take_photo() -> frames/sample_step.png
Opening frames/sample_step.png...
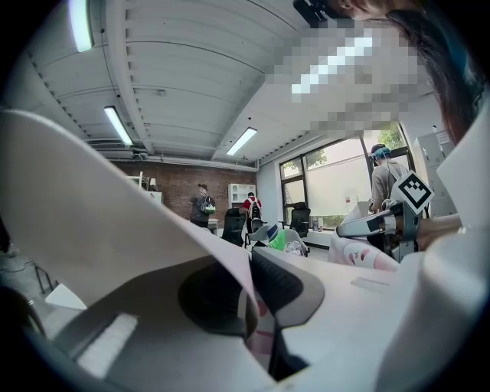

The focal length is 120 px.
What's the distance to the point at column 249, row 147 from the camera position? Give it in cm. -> ~329cm
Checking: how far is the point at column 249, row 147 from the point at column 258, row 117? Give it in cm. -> ~124cm
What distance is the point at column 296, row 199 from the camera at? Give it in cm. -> ~337cm
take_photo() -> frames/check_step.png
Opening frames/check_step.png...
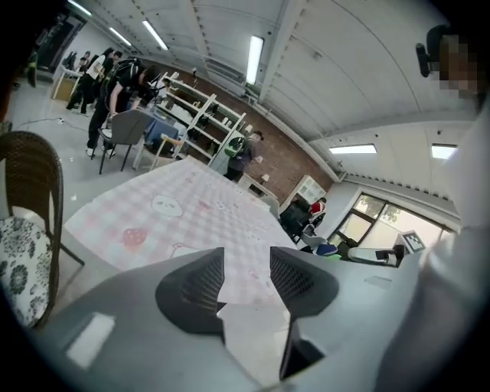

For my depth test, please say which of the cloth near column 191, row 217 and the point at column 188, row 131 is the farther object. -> the point at column 188, row 131
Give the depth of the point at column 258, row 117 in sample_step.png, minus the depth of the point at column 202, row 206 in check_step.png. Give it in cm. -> 172cm
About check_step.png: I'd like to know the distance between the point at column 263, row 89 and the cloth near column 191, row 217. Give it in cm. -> ~322cm
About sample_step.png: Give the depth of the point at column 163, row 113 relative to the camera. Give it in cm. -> ~163cm
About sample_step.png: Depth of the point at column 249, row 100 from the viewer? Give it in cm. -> ~148cm
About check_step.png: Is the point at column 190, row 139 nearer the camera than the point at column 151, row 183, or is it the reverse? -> the point at column 151, row 183
